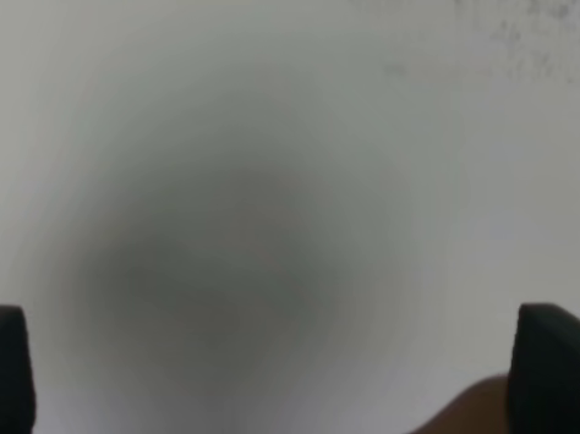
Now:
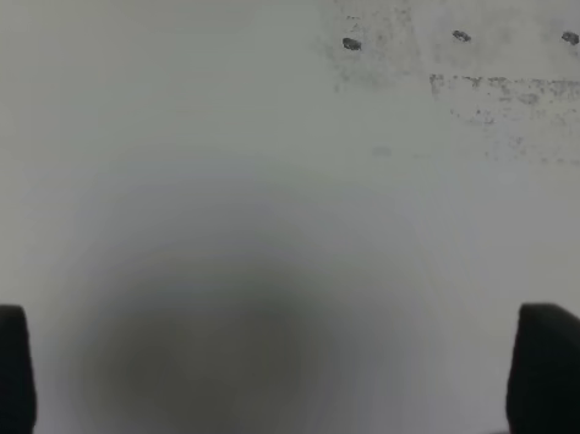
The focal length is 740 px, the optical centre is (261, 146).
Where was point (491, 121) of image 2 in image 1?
[516, 36]
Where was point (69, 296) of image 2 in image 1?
[60, 222]
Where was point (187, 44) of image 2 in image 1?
out of view
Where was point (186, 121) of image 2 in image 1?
[185, 31]
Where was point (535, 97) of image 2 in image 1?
[565, 9]
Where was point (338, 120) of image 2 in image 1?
[350, 32]
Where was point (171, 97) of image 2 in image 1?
[169, 2]
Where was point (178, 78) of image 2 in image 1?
out of view
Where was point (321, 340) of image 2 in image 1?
[323, 272]
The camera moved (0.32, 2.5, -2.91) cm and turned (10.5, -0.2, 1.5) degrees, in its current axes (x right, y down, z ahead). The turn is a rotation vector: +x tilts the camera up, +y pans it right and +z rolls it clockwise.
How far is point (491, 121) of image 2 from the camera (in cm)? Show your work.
Match in image 1: (516, 36)
Lens distortion: small
With the camera's turn undone = (516, 36) rotated by (-10.5, 0.2, -1.5) degrees = (515, 166)
Parallax in y = 166 − 121 = 45 px
Pixels from centre = 166 − 146 = 20 px
Depth = (focal length × move down − pixels from centre × move ahead) / parallax = (740 × 2.5 − 20 × (-2.91)) / 45 = (1850 − (-58.2)) / 45 = 1908.2 / 45 = 42.4 cm
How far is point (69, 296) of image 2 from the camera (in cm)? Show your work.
Match in image 1: (60, 222)
Lens distortion: small
With the camera's turn undone = (60, 222) rotated by (-10.5, 0.2, -1.5) degrees = (59, 369)
Parallax in y = 369 − 296 = 73 px
Pixels from centre = 369 − 146 = 223 px
Depth = (focal length × move down − pixels from centre × move ahead) / parallax = (740 × 2.5 − 223 × (-2.91)) / 73 = (1850 − (-648.93)) / 73 = 2498.93 / 73 = 34.2 cm
